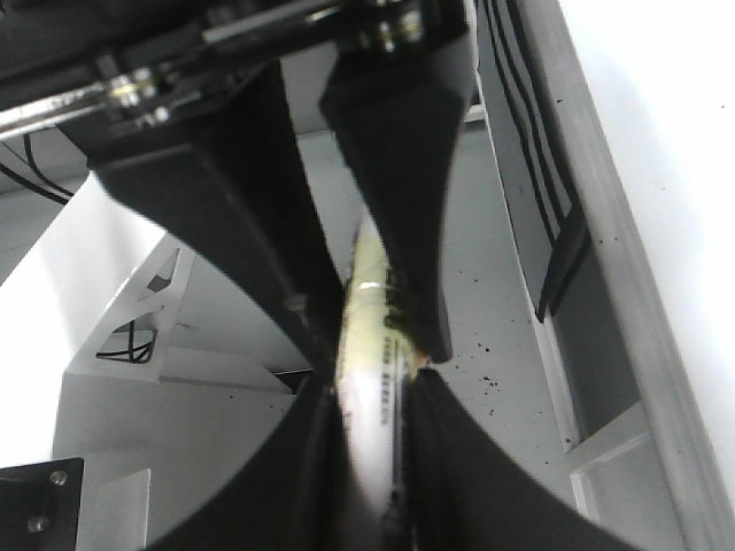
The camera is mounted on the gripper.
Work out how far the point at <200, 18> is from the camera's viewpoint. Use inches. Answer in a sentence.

Its depth is about 3.2 in.

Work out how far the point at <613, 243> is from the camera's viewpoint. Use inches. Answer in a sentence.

Its depth is about 10.1 in.

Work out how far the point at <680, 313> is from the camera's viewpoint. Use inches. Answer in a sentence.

Its depth is about 9.0 in.

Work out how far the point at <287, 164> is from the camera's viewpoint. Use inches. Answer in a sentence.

Its depth is about 4.2 in.

